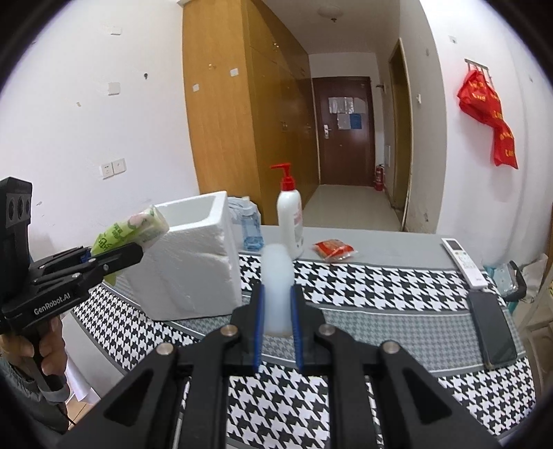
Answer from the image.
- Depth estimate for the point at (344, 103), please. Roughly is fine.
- 3.0 meters
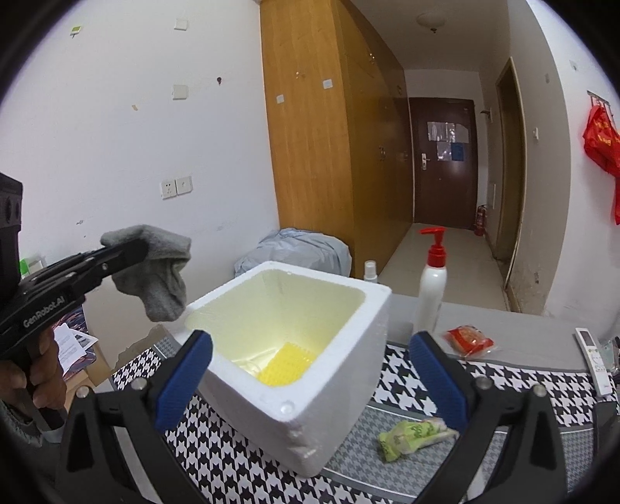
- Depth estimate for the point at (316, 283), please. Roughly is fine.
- 0.3 meters
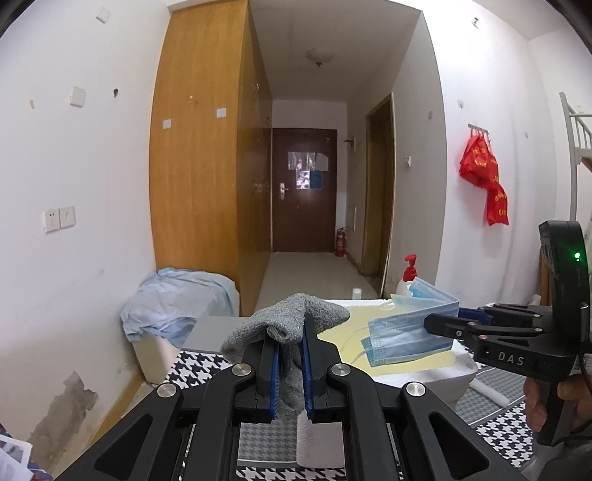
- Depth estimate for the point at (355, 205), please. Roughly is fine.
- 3.3 meters
